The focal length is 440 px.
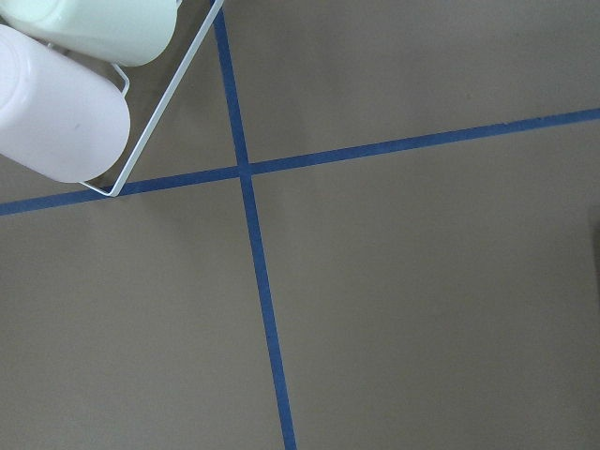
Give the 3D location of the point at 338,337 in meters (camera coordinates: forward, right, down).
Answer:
(0.378, 0.033, 0.096)

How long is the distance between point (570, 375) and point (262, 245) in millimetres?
299

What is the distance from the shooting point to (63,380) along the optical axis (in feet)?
1.203

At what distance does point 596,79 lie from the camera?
0.388m

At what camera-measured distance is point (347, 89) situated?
1.239 feet

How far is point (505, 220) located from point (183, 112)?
296 millimetres

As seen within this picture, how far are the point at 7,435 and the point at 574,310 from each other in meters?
0.502

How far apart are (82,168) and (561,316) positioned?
1.318 feet

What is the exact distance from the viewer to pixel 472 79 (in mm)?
383

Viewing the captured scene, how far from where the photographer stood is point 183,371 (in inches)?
14.63

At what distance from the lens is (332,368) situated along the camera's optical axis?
14.88 inches

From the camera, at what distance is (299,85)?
0.376m

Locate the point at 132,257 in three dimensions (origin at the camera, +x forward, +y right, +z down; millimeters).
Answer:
(369, -142, 25)

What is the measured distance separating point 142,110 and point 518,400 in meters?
0.414

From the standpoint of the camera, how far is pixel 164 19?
0.900 ft

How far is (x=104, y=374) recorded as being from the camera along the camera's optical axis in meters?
0.368

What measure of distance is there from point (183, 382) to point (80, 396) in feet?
0.285

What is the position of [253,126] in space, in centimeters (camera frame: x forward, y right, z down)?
(37.4, -4.0, -8.7)
